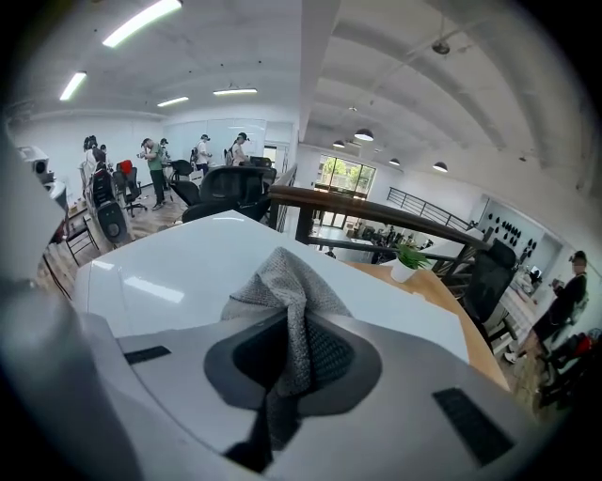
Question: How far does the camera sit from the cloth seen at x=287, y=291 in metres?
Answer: roughly 0.10 m

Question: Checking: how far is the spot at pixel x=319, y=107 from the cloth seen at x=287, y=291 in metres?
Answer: roughly 5.53 m

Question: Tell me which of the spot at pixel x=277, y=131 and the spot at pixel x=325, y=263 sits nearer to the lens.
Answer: the spot at pixel x=325, y=263

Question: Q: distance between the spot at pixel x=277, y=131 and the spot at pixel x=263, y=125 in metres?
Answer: roughly 0.51 m

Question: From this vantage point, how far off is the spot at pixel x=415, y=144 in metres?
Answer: roughly 4.18 m

